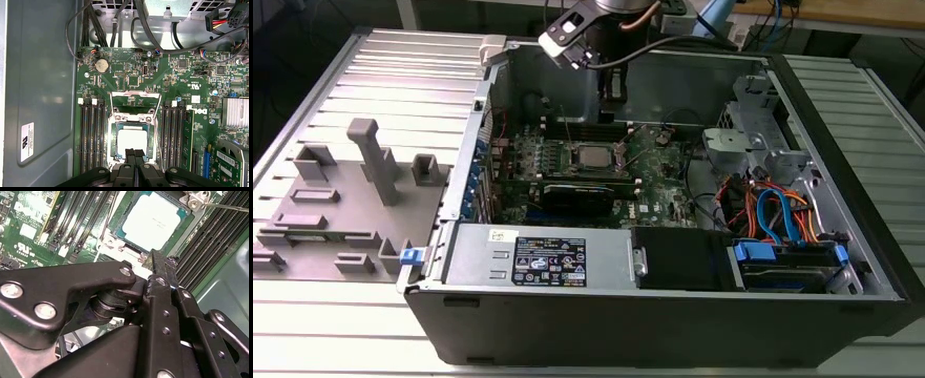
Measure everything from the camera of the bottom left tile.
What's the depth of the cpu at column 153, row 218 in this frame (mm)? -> ~209 mm.
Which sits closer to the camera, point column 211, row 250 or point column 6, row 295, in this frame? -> Point column 6, row 295.
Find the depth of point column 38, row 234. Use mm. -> ~231 mm.
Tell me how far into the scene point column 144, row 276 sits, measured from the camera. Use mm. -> ~142 mm.
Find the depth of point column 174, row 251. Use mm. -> ~233 mm.
